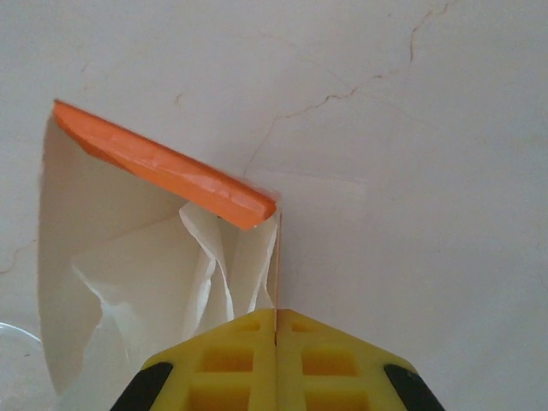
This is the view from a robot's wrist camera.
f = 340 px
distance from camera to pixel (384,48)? 8.7 in
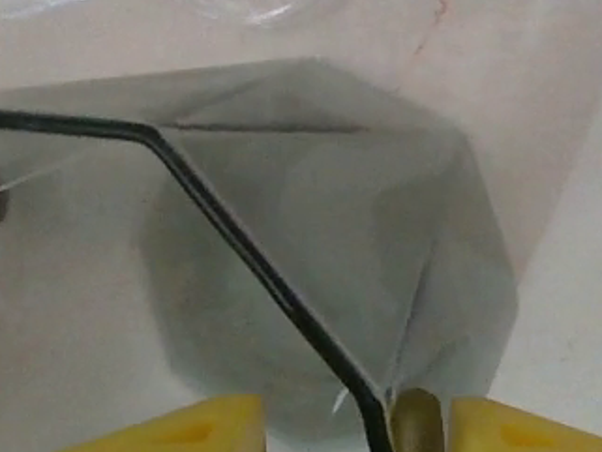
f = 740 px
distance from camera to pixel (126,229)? 7.2 in
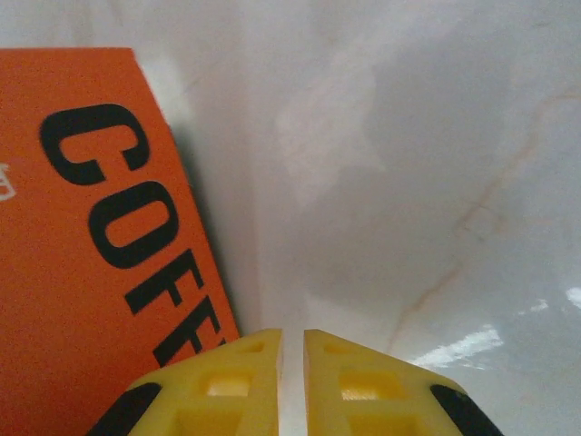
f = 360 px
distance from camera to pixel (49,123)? 2.8 in
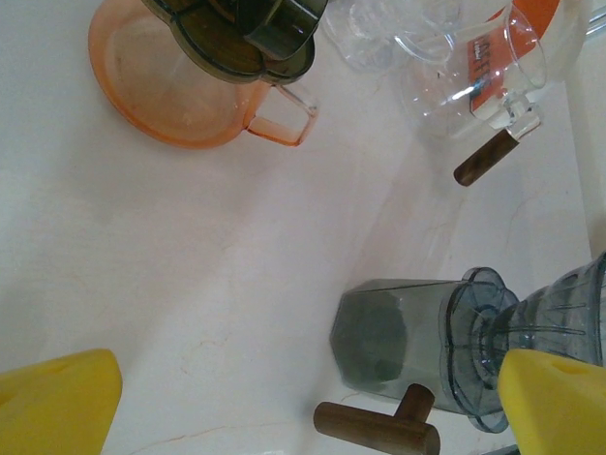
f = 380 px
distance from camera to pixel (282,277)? 10.6 in
